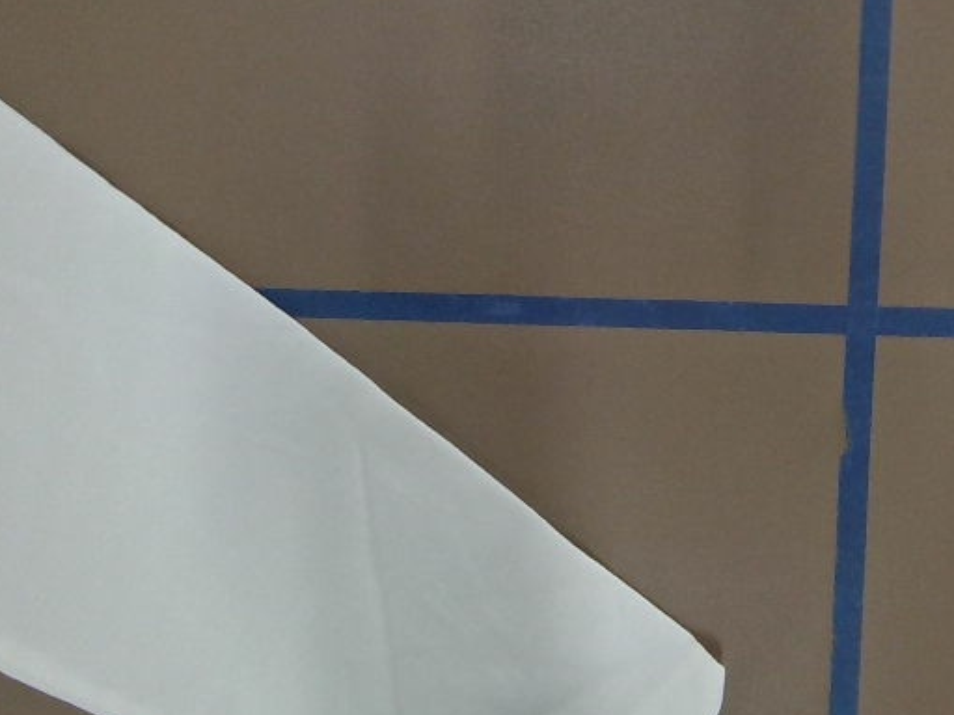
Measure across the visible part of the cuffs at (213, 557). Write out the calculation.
Actual size ≈ 15.7 cm
Endpoints: (96, 714), (356, 368)
Size in the image = √((356 - 96)² + (714 - 368)²) = 433 px
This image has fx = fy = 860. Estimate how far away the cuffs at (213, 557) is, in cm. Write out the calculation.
Distance from the camera = focal length · actual size / size in the image = 860 · 15.7 / 433 = 31.2 cm
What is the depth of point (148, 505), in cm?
30.5
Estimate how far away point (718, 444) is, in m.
0.295
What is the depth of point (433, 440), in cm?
29.9
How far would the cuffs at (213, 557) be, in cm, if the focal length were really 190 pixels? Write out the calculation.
Distance from the camera = focal length · actual size / size in the image = 190 · 15.7 / 433 = 6.9 cm
